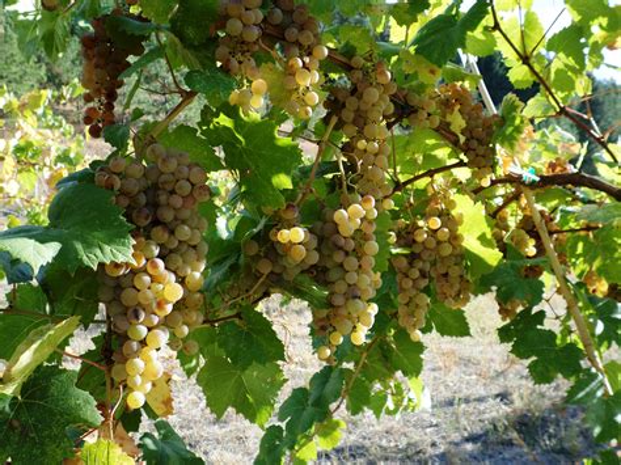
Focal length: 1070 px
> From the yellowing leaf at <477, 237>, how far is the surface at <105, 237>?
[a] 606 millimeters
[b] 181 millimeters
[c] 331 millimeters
a
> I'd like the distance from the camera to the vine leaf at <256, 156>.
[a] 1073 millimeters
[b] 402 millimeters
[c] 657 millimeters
a
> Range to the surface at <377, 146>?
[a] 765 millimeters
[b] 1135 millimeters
b
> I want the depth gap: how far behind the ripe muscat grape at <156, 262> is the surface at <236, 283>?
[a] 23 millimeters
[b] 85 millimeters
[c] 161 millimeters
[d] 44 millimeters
c
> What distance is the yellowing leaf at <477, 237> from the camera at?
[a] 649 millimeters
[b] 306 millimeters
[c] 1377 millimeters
c
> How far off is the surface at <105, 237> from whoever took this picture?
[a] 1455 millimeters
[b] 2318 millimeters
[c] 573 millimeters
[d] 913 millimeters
d
